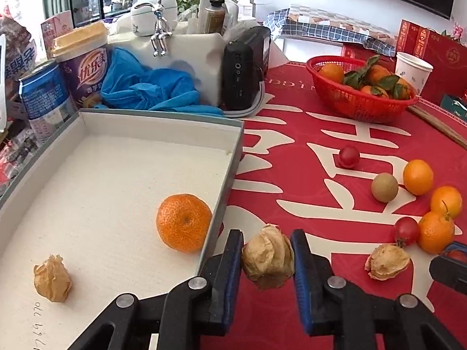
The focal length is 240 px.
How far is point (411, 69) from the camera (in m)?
0.32
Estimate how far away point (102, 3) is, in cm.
127.5
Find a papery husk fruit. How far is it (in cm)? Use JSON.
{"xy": [268, 256], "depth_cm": 9.9}
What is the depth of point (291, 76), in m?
0.40
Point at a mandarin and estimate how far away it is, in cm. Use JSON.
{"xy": [184, 222], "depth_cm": 13.5}
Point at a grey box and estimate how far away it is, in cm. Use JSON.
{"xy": [232, 160], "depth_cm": 17.9}
